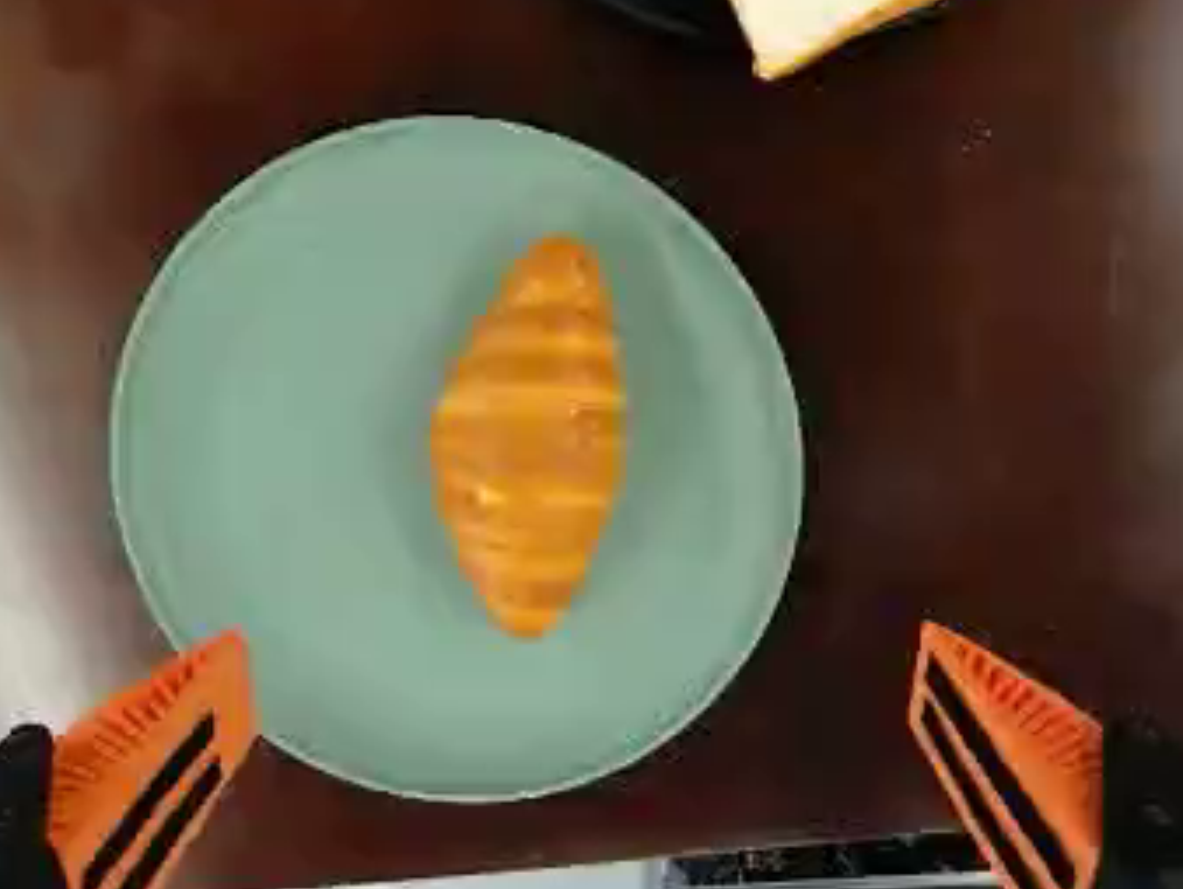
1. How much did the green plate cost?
The photo doesn't show what the plate cost, so I can't tell.
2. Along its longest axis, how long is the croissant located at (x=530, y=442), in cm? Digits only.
13.8
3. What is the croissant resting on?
The croissant is resting on a plate.
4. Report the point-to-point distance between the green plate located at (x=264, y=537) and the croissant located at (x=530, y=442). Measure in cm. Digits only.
12.3
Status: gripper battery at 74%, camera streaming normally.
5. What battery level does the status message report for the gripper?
The gripper's battery is reported at 74%.
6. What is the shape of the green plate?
Round, like a circle
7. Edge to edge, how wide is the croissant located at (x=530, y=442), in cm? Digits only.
6.6
